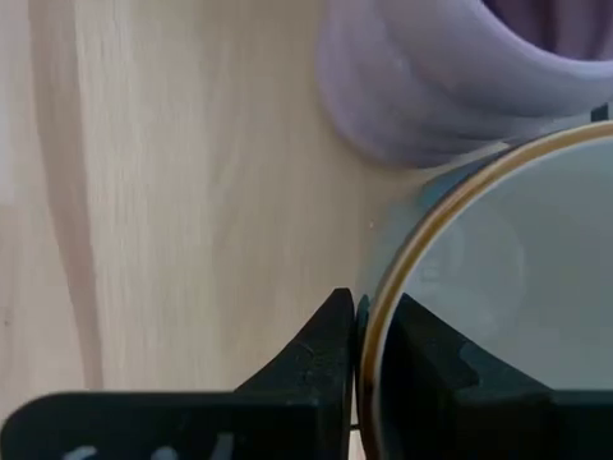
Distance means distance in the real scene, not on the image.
Q1. how far between the point at [273, 373] and the point at [243, 58]
A rough figure will do. Spell it out.
A1. Twelve inches

Q2. What's the camera depth reading for the point at [243, 58]? A rough figure will do. Spell it out.
A2. Thirteen inches

Q3. What's the camera's distance to the point at [436, 327]? A rough figure will do. Spell it out.
A3. Three inches

Q4. What's the spatial distance between the point at [317, 243] and the point at [471, 367]? A rough figure will do. Spell it out.
A4. Eleven inches

Q5. Compute the depth of the point at [17, 127] in camera coordinates. A rough figure will do. Spell it out.
A5. Twelve inches

Q6. I want to know how far the point at [180, 54] is from the camera. A rough figure will do. Spell it out.
A6. Twelve inches

